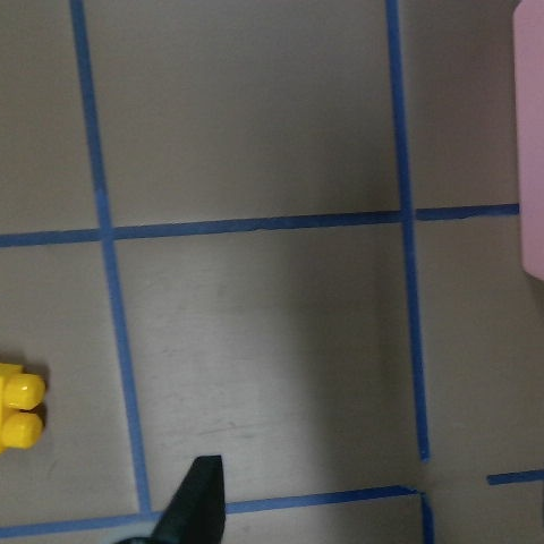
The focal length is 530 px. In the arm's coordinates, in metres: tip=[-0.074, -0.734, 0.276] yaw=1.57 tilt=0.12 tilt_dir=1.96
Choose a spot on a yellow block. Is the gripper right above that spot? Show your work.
Yellow block: at (7, 409)
Where the gripper would land: (328, 320)
Error right in the image ≈ -0.247 m
Error up in the image ≈ -0.056 m
Image right, in the arm's axes = (cos(yaw), sin(yaw)) = (cos(1.57), sin(1.57)) = (0.001, 1.000)
Image up, in the arm's axes = (-sin(yaw), cos(yaw)) = (-1.000, 0.001)
Move = error right · image right + error up · image up = -0.247 · (0.001, 1.000) + (-0.056) · (-1.000, 0.001) = (0.056, -0.247) m
Target = tip + move = (-0.074, -0.734) + (0.056, -0.247) = (-0.018, -0.981) m
Distance to move = √(0.056² + (-0.247)²) = 0.253 m
Lined up (within 0.02 m)? 0.253 ≥ 0.02, so no
